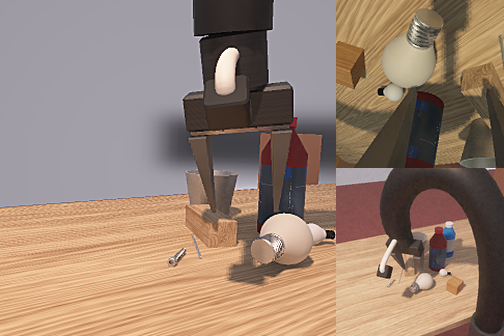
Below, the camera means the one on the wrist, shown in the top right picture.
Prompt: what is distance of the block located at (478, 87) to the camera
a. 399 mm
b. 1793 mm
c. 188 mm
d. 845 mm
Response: c. 188 mm

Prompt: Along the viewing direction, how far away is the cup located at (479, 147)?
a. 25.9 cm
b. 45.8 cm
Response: a. 25.9 cm

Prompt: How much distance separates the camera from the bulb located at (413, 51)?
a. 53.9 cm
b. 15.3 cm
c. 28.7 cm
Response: b. 15.3 cm

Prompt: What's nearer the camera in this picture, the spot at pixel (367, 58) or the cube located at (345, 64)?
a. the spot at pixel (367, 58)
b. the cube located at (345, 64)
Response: b. the cube located at (345, 64)

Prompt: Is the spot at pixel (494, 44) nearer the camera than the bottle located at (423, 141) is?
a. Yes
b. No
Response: a. Yes

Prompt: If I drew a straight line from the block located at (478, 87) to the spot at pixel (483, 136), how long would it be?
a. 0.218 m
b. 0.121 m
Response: b. 0.121 m

